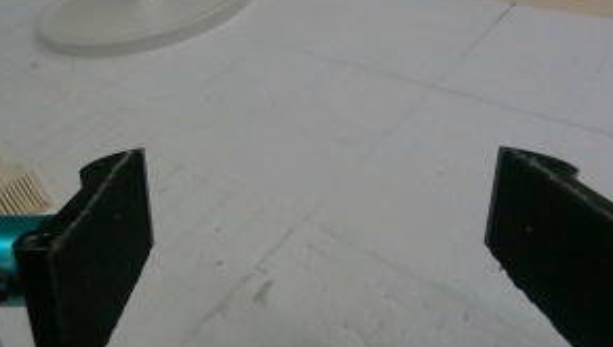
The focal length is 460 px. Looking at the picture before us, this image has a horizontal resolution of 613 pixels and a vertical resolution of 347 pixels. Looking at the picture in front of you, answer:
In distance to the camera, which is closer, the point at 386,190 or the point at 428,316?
the point at 428,316

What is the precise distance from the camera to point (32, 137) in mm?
278

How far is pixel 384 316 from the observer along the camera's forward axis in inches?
6.66

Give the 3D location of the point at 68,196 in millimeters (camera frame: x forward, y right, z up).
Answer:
(234, -126, -12)

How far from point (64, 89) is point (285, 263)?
0.777 ft

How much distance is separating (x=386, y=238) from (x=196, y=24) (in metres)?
0.25

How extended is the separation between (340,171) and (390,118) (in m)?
0.05

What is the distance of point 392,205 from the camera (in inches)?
8.20

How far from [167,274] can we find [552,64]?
247 millimetres

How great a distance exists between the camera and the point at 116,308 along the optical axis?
0.08m

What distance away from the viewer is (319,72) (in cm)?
30.0

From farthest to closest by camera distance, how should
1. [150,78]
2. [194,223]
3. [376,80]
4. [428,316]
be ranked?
[150,78] > [376,80] > [194,223] > [428,316]

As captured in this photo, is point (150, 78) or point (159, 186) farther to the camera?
point (150, 78)

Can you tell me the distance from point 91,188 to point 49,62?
345 mm

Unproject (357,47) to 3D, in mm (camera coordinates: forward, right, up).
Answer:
(320, 35, 88)

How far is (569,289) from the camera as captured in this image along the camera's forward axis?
0.263 ft

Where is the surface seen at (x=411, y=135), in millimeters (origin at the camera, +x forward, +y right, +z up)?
(243, 54, 20)

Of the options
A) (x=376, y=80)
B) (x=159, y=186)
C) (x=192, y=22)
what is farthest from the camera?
(x=192, y=22)

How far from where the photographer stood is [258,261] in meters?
0.19

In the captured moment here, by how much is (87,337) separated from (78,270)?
1.1 cm

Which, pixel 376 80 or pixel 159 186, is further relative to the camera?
pixel 376 80

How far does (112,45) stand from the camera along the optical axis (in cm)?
34.9

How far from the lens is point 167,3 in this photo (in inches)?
15.64
